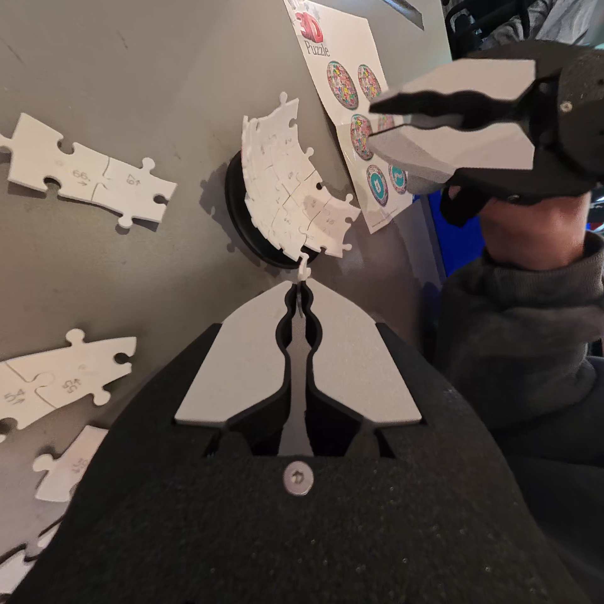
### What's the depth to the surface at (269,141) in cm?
approx. 15.7 centimeters

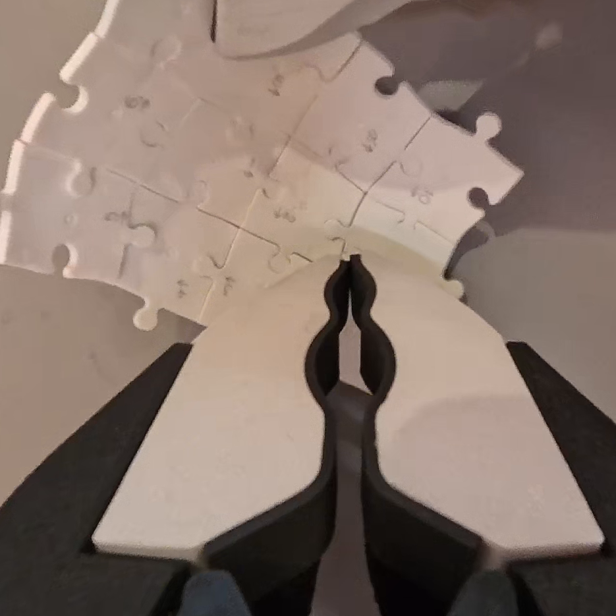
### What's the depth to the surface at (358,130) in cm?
approx. 13.4 centimeters

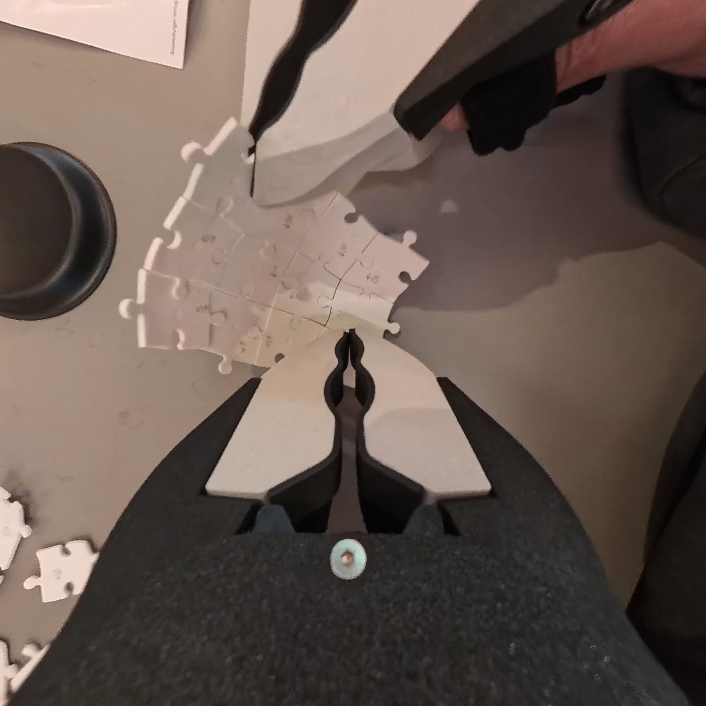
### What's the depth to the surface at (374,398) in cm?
approx. 8.7 centimeters

